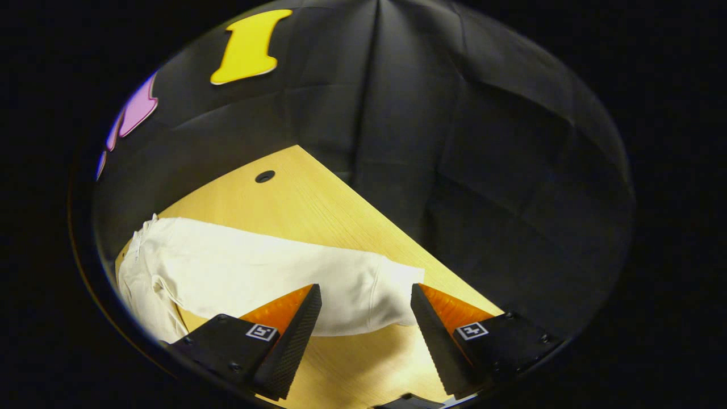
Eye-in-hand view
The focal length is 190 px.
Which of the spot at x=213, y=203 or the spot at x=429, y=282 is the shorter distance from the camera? The spot at x=429, y=282
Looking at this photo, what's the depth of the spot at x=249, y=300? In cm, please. 17.4 cm
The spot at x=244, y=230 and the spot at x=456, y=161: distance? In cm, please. 53.2 cm
